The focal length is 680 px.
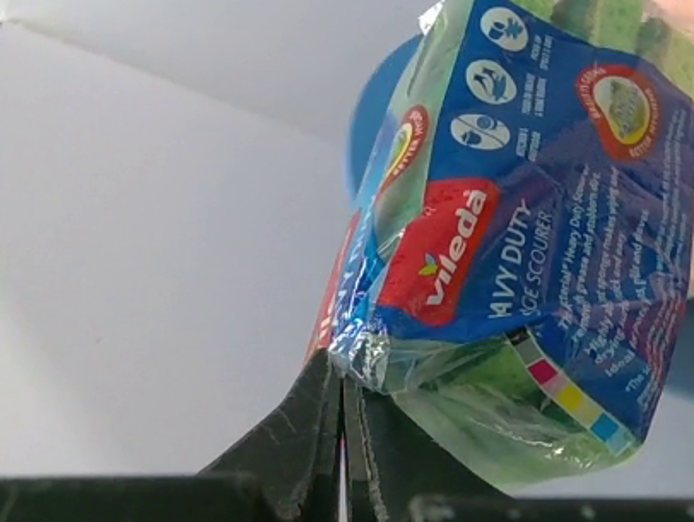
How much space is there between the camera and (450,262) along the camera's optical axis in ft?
0.428

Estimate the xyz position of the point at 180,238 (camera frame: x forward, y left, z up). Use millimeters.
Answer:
(710, 175, 23)

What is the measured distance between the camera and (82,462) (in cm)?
63.5

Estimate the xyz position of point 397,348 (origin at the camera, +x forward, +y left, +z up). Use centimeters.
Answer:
(12.1, -0.9, -1.6)

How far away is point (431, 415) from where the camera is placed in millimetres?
131

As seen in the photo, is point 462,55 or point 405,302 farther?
point 462,55

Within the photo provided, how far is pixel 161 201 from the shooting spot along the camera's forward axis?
72.0cm

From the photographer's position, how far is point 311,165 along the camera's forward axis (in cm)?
75.2

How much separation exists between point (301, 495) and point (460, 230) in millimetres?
75

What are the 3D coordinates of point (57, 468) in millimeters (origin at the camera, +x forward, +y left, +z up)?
(632, 277, -198)

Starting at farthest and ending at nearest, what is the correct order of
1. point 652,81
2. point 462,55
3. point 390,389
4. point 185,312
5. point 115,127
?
point 115,127 → point 185,312 → point 652,81 → point 462,55 → point 390,389

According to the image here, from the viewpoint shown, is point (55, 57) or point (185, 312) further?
point (55, 57)

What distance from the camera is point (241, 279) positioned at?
2.307 ft

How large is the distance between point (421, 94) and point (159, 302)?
0.581 metres

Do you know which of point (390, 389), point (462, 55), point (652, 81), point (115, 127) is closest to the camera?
point (390, 389)

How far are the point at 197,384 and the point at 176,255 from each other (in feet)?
0.448

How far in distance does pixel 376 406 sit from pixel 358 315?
2.3 centimetres

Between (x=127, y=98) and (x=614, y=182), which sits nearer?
(x=614, y=182)

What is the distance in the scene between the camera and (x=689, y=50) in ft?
0.638

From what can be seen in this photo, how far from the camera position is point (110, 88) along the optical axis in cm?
75.2

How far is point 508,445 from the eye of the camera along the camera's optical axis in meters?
0.137

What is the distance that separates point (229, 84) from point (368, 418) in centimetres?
69.6

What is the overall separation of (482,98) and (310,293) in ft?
1.849
